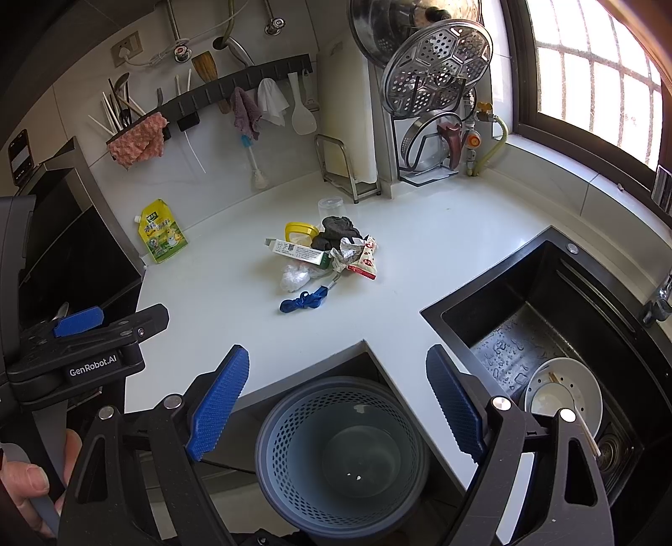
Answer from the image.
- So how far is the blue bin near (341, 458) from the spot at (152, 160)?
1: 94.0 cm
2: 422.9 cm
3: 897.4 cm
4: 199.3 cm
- 1
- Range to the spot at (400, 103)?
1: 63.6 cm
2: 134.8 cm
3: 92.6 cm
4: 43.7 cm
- 4
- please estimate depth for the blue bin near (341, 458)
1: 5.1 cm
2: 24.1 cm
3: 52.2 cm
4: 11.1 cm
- 3
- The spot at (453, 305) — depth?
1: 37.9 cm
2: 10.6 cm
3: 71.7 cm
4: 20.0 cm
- 1
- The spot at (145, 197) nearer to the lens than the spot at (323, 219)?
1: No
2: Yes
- 1
